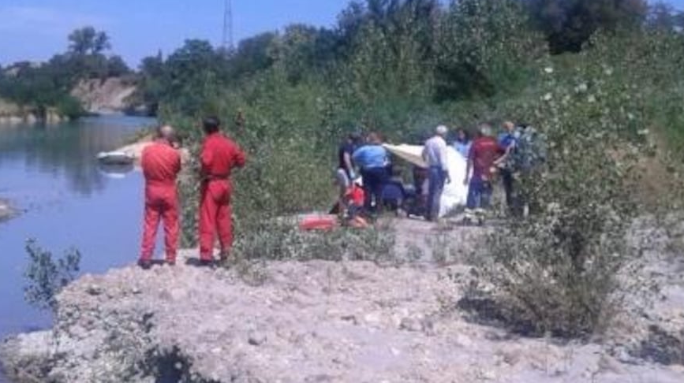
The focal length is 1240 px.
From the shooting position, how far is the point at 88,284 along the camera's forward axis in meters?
12.5

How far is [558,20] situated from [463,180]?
3262cm

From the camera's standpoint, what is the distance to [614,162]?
32.7 ft

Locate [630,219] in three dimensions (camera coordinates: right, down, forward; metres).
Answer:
(2.35, 0.23, 10.14)

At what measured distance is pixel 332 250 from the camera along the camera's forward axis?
1429cm

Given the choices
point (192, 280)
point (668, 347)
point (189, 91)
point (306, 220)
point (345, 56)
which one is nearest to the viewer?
point (668, 347)

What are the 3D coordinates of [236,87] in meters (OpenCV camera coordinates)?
(-4.06, -3.98, 47.36)

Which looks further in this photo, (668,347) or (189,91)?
(189,91)

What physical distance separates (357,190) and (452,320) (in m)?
8.08

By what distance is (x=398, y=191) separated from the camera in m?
19.1

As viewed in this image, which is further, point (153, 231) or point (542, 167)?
point (153, 231)

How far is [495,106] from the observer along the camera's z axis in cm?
2855

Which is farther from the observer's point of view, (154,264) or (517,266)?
(154,264)

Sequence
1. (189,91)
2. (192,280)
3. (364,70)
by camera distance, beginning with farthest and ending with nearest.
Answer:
1. (189,91)
2. (364,70)
3. (192,280)

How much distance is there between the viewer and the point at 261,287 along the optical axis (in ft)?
40.3

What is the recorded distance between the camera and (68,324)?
12.2m

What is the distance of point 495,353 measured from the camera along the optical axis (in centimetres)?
919

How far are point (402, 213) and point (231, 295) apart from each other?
7.87 meters

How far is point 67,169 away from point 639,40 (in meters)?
24.5

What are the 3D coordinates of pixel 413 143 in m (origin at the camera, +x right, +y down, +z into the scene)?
(1.57, -1.05, 27.14)

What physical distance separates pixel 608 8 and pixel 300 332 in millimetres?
42681

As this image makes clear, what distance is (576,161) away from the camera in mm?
9961

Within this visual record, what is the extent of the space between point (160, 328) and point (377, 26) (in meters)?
28.6
